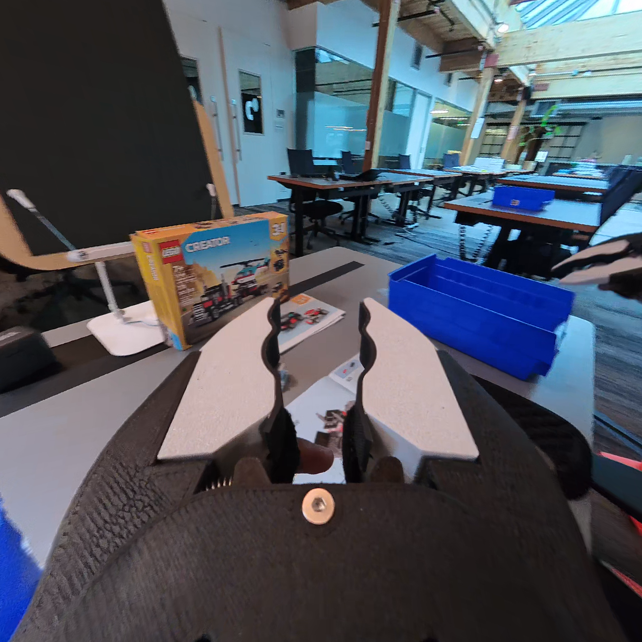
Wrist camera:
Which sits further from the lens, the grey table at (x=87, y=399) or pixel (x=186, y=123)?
Pixel (x=186, y=123)
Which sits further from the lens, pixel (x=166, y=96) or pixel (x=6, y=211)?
Pixel (x=166, y=96)
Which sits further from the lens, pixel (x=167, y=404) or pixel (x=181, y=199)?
Pixel (x=181, y=199)
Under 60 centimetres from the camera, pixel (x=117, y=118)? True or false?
True
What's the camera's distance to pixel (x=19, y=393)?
About 36.6 centimetres
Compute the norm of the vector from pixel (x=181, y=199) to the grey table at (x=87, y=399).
About 34.3 centimetres
